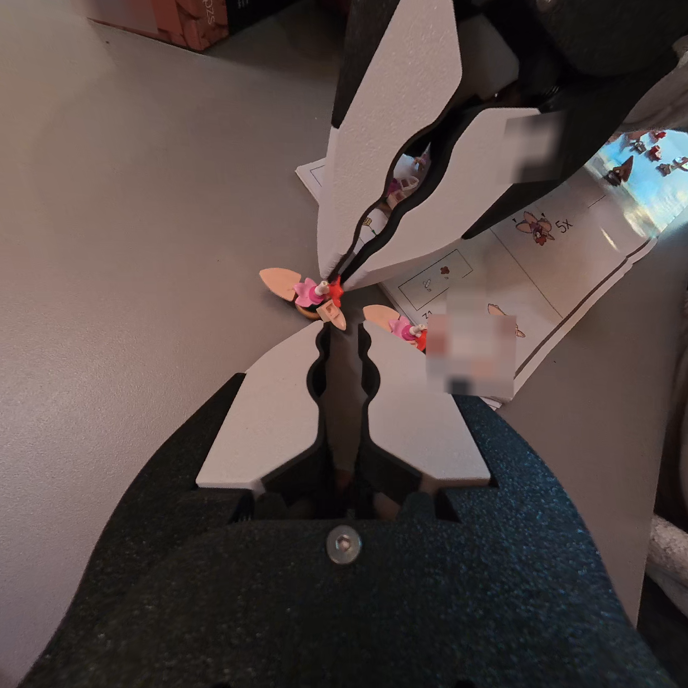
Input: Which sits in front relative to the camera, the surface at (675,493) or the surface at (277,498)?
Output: The surface at (277,498).
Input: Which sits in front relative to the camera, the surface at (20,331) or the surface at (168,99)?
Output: The surface at (20,331).
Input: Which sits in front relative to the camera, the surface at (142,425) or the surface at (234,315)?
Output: The surface at (142,425).
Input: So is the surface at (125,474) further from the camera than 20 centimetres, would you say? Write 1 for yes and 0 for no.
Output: 0
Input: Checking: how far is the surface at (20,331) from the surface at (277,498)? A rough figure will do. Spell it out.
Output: Thirteen centimetres.
